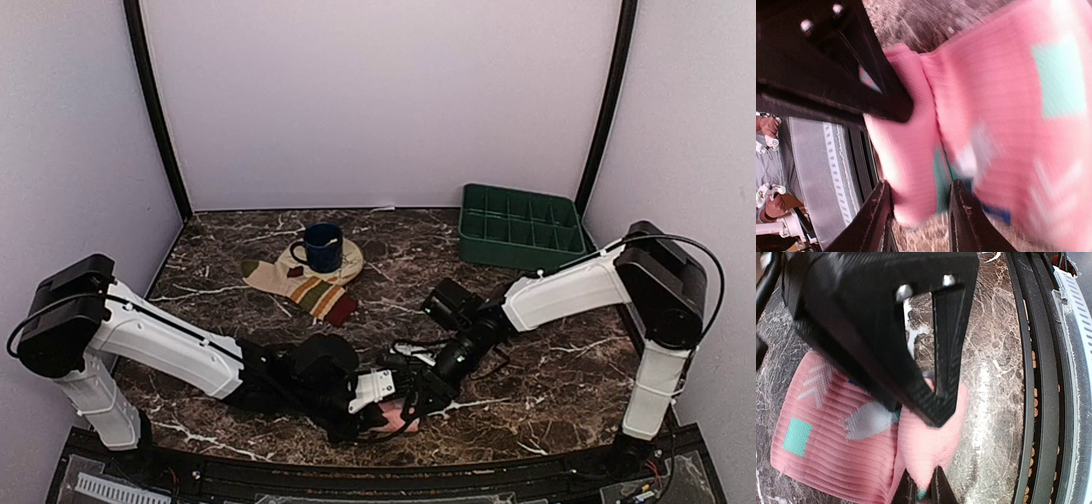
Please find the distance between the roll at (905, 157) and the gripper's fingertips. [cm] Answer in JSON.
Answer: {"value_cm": 1.8}
